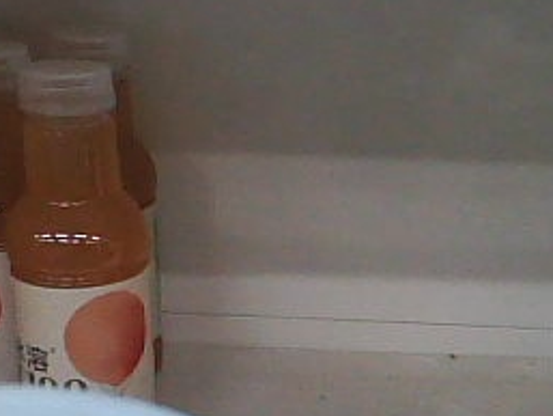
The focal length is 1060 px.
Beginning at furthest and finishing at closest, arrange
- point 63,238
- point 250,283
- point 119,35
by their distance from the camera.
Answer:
1. point 250,283
2. point 119,35
3. point 63,238

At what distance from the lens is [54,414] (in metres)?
0.097

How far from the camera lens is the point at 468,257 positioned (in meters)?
0.640

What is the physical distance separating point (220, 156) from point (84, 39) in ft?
0.349

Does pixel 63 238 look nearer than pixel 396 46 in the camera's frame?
Yes

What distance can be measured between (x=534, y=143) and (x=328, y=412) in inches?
7.76

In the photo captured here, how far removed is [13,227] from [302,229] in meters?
0.196

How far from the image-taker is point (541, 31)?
59.1 cm

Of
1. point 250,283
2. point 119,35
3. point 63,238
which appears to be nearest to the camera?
point 63,238

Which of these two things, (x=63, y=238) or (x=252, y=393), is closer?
(x=63, y=238)

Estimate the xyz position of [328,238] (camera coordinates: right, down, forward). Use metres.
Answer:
(0.031, 0.018, 0.643)

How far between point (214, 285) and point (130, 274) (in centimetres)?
16.6

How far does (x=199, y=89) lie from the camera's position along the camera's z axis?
618 mm

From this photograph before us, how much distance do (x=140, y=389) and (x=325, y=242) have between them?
0.570ft

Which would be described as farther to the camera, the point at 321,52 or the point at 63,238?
the point at 321,52

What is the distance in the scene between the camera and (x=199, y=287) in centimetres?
66.1

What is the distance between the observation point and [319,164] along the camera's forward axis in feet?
2.060

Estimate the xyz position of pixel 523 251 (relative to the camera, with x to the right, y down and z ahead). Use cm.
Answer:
(15.1, 2.6, 63.6)

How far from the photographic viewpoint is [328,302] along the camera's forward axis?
65.8 centimetres

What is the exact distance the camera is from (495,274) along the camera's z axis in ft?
2.108

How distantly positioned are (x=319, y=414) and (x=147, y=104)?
0.202m

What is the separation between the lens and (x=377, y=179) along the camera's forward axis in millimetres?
628

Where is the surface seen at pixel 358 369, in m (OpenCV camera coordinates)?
(0.048, 0.097, 0.627)
